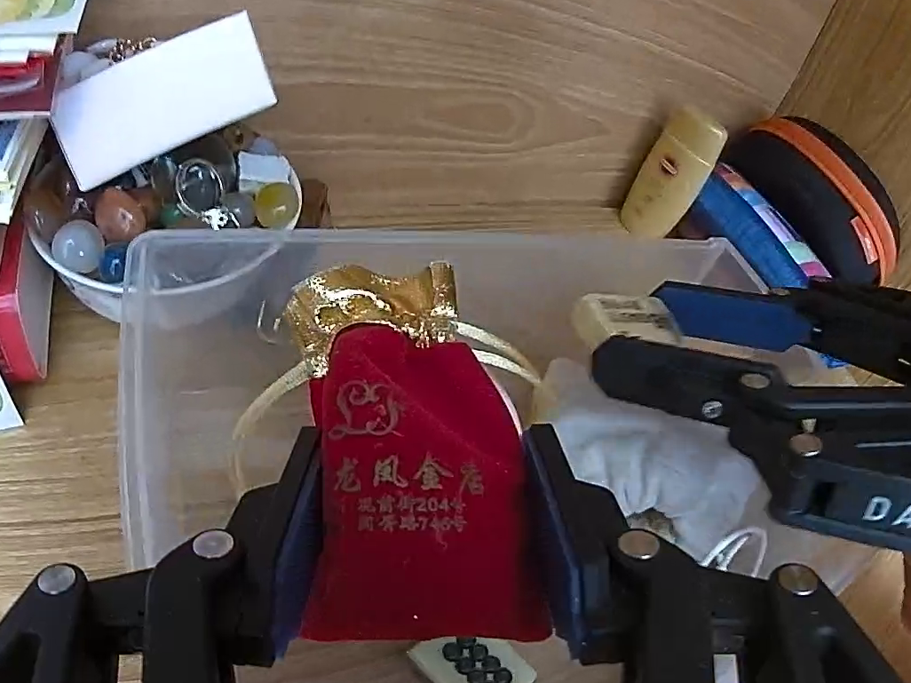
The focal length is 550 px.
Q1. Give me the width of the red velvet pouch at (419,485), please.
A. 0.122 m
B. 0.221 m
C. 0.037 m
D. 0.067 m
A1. C.

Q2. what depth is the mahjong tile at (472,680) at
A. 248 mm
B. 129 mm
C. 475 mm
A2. B.

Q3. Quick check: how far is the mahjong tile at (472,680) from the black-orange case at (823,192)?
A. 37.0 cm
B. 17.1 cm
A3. A.

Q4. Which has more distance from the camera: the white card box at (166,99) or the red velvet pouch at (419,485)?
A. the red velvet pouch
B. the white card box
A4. B.

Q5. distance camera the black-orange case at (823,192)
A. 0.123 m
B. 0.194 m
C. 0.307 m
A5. C.

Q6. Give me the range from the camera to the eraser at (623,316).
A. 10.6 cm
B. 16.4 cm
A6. B.

